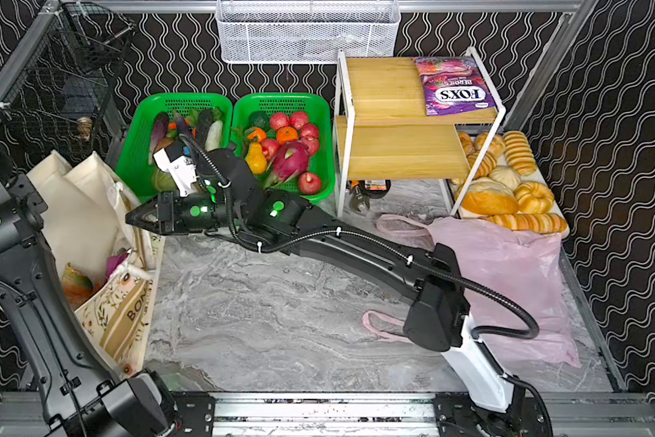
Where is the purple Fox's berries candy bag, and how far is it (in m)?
(452, 84), 0.798 m
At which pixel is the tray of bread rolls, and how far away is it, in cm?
(509, 190), 102.9 cm
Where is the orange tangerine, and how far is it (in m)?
(286, 134), 1.135 m
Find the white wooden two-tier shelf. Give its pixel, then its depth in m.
(380, 121), 0.783 m
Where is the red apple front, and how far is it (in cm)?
(308, 183), 103.5 cm
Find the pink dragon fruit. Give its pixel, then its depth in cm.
(291, 158), 105.5 cm
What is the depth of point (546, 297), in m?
0.90
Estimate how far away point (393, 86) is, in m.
0.84
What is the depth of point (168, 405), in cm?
70.4
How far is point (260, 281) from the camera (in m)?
0.93
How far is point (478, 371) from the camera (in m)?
0.59
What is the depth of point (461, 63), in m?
0.83
